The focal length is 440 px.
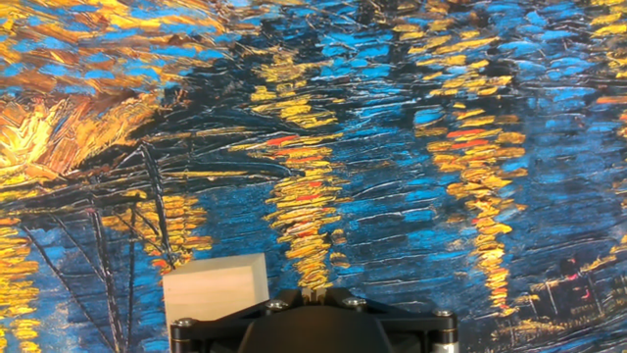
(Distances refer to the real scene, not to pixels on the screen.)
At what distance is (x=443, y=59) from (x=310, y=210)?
0.160 meters

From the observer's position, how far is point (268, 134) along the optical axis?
1.166ft

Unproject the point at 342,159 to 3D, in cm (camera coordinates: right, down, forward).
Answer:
(2.0, -1.9, 35.3)

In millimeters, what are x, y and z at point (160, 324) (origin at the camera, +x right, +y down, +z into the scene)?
(-126, 113, 357)

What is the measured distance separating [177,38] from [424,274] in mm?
273

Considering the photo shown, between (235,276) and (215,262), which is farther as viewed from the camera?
(215,262)

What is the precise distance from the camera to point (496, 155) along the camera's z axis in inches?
13.73

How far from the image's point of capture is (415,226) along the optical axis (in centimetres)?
35.3

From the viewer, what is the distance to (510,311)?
0.351m

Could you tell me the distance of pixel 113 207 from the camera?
1.172 ft

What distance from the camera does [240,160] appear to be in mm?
357

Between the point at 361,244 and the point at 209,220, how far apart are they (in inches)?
4.87

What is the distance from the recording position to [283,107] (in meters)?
0.356

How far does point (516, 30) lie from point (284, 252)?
0.830ft

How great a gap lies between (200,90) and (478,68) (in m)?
0.222

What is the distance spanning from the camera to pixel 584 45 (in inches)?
13.77

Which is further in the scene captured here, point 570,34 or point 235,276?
point 570,34

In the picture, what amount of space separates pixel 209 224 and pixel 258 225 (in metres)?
0.039

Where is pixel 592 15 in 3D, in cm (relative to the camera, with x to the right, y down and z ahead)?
(21.7, -13.2, 34.9)

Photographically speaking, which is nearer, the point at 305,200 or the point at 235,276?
the point at 235,276

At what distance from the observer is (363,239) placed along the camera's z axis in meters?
0.355
